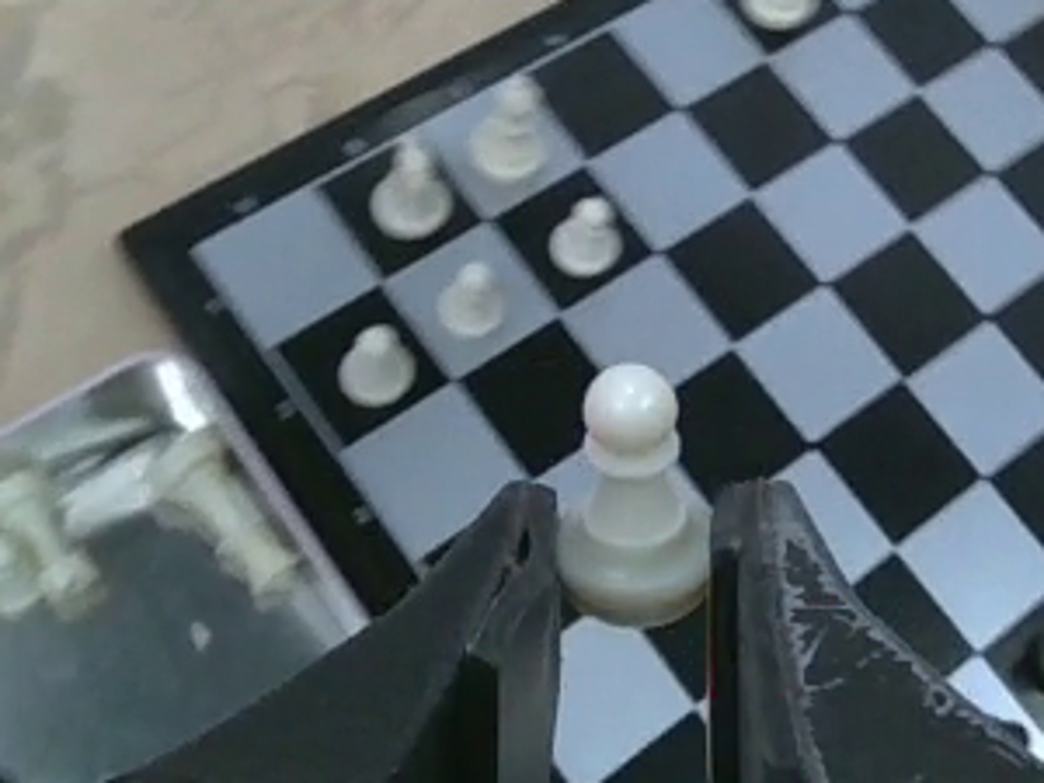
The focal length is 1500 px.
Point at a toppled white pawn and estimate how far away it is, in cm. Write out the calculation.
Pixel: (200, 488)
Endpoints: (170, 444), (274, 596)
Size in pixels = sqrt((274 - 170)^2 + (596 - 444)^2) = 184 px
True size: about 4.2 cm
Distance from the camera = focal length * true size / size in pixels = 1500 * 4.2 / 184 = 34.2 cm
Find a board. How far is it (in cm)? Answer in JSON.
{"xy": [990, 307], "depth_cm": 40.4}
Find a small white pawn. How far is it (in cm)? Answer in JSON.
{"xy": [589, 245], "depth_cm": 38.1}
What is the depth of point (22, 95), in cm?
39.1
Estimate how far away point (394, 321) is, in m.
0.37
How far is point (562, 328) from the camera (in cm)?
37.5
